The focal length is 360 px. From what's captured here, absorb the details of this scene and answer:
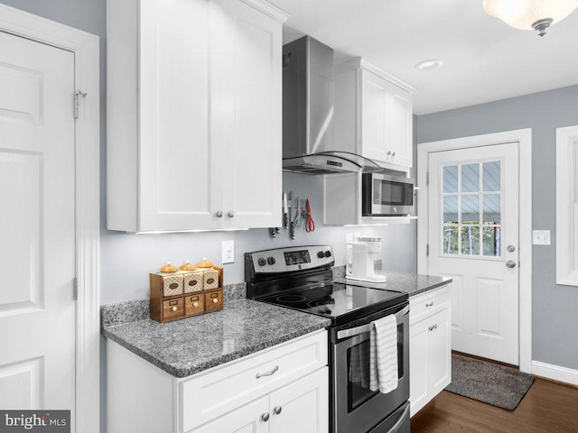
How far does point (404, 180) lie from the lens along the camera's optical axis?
9.09 ft

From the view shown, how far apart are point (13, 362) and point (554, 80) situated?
12.5ft

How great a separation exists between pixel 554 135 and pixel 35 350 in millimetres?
3810

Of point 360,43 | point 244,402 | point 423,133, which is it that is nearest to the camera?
point 244,402

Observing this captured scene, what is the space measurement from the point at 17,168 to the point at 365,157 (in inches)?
74.3

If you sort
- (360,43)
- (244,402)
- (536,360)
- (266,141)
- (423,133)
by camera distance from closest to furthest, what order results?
(244,402), (266,141), (360,43), (536,360), (423,133)

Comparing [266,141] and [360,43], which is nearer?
[266,141]

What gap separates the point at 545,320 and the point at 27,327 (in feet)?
12.1

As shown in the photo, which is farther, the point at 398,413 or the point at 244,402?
the point at 398,413

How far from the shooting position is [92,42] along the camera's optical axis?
1528mm

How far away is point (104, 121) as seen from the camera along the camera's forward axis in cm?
156

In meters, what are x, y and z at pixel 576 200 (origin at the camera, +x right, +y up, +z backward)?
(2.37, 0.13, -2.99)

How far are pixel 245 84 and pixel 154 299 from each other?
3.55 feet

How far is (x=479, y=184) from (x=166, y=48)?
312 centimetres

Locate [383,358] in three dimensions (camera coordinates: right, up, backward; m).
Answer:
(0.47, -0.71, -1.82)

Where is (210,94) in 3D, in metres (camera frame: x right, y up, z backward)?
(-0.34, 0.53, -1.58)

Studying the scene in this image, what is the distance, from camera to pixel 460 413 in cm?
257

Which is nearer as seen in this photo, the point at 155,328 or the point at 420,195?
the point at 155,328

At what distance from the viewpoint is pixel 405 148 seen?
2.86m

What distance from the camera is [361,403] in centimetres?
178

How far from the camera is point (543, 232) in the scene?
312cm

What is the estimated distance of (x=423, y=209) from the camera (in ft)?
12.6

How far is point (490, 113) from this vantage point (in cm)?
339
